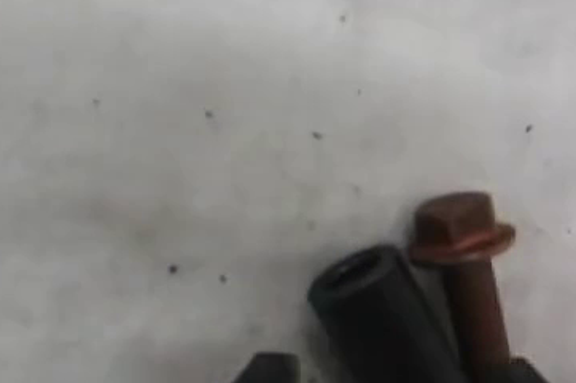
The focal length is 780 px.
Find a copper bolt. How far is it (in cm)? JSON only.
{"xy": [467, 272], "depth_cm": 14.3}
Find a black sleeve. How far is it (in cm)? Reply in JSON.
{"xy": [395, 353], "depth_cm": 13.0}
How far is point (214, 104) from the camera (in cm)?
13.0
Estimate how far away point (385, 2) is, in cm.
14.4
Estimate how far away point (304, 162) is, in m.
0.137
